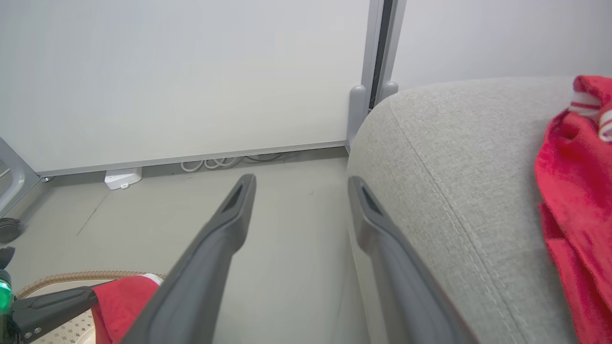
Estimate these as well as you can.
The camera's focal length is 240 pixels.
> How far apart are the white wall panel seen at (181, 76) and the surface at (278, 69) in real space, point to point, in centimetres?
21.2 cm
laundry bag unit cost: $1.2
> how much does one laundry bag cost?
$1.2
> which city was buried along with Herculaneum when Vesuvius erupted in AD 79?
Pompeii was buried in that eruption.
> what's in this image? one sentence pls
A wrist-camera view of two gripper fingers over a floor, with an upholstered seat on the right, red fabric at the right and lower left, and pale panels behind.
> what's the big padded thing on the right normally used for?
sitting on
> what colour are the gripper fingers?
grey
